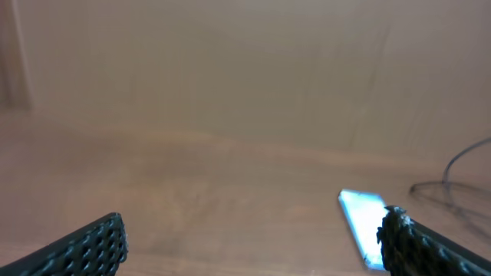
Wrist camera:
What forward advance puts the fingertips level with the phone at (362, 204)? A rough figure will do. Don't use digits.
Two hundred sixty-four millimetres

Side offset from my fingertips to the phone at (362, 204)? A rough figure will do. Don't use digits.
Right two hundred one millimetres

